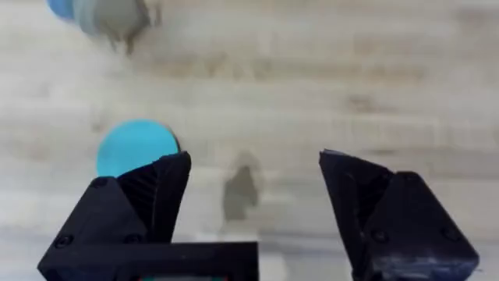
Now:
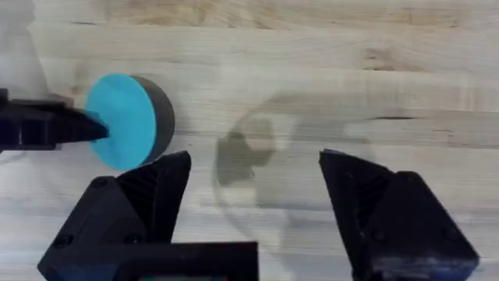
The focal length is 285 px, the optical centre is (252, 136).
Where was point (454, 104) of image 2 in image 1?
[430, 140]
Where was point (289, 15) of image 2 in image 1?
[284, 70]
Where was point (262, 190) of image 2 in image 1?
[263, 221]
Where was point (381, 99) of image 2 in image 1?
[366, 136]
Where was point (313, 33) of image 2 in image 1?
[304, 84]
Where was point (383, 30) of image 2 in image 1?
[361, 81]
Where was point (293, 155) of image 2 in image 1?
[291, 187]
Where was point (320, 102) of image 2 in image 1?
[313, 139]
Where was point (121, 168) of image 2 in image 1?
hidden
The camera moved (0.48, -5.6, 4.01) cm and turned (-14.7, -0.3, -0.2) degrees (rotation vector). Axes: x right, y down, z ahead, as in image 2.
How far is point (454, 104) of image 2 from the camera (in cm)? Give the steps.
Same point in image 1: (430, 140)
Lens distortion: small
Corrected for the turn = (430, 140) rotated by (14.7, 0.3, 0.2) degrees = (438, 66)
Disparity in y = 66 − 104 = -38 px
Pixels from centre = 66 − 136 = -70 px
Depth = (focal length × move down − pixels from centre × move ahead) / disparity = (285 × (-5.6) − (-70) × 4.01) / (-38) = (-1596 − (-280.7)) / (-38) = -1315.3 / (-38) = 34.6 cm
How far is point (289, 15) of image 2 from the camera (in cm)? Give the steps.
Same point in image 1: (284, 70)
Lens distortion: small
Corrected for the turn = (284, 70) rotated by (14.7, 0.3, 0.2) degrees = (289, -14)
Disparity in y = -14 − 15 = -29 px
Pixels from centre = -14 − 136 = -150 px
Depth = (focal length × move down − pixels from centre × move ahead) / disparity = (285 × (-5.6) − (-150) × 4.01) / (-29) = (-1596 − (-601.5)) / (-29) = -994.5 / (-29) = 34.3 cm
